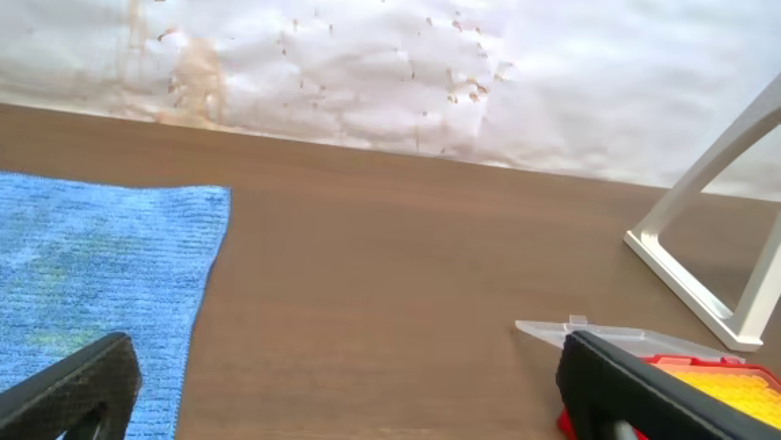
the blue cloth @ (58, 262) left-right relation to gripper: Left
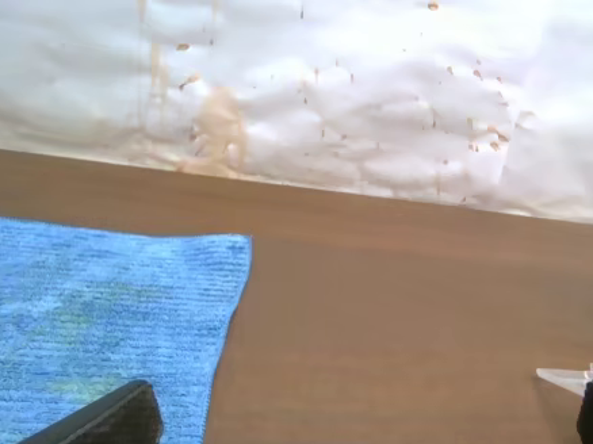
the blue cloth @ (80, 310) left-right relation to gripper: Left
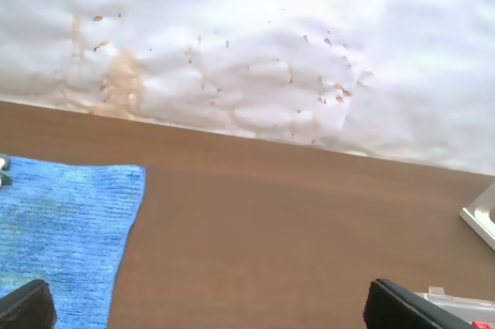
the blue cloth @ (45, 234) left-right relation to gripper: Left
